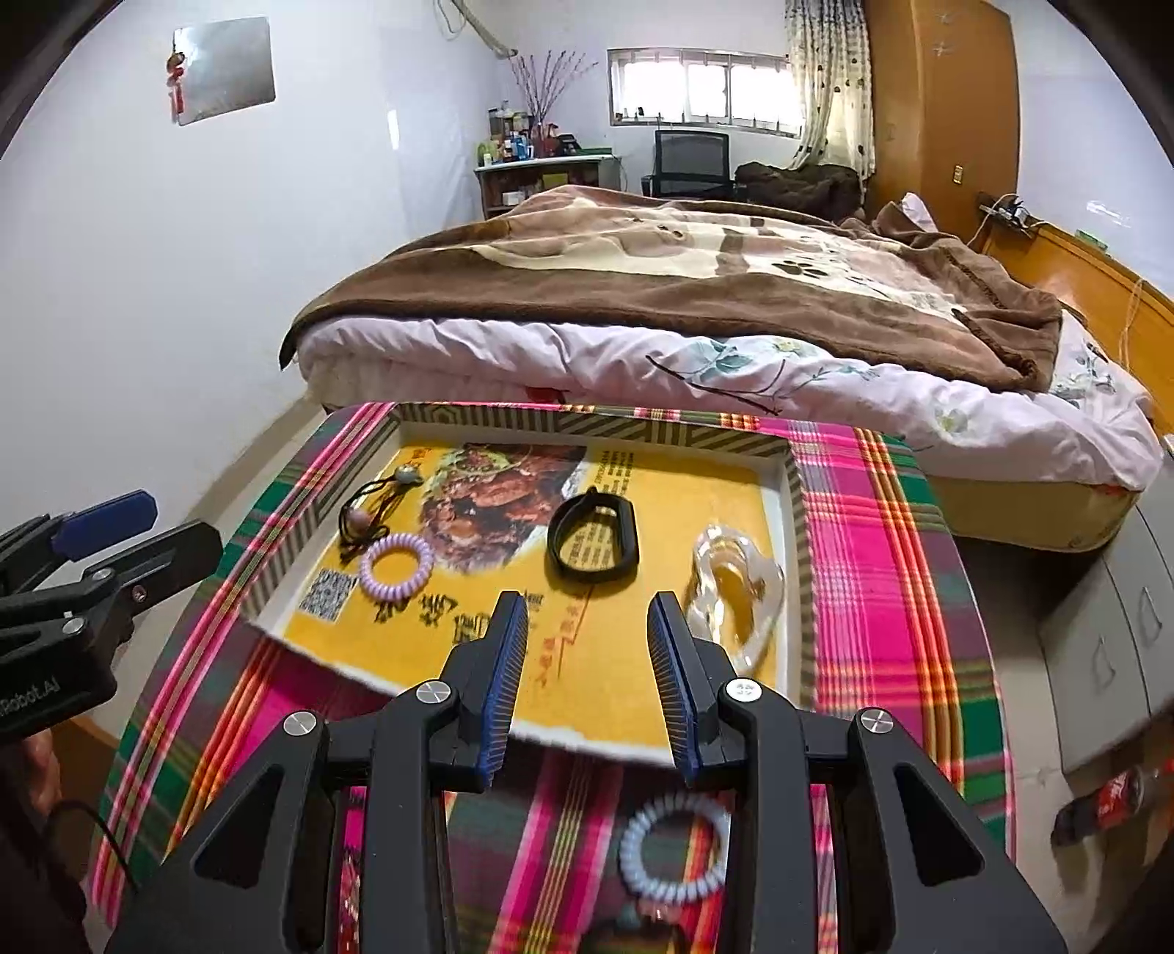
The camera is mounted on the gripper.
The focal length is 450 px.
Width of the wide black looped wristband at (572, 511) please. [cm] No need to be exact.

Close to 5 cm.

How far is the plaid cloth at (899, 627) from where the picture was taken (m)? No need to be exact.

0.22 m, roughly.

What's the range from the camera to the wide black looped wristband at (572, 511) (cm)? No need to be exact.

Roughly 28 cm from the viewpoint.

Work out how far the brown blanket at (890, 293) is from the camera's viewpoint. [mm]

Roughly 827 mm.

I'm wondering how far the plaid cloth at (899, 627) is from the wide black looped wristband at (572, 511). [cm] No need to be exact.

I'd say 22 cm.

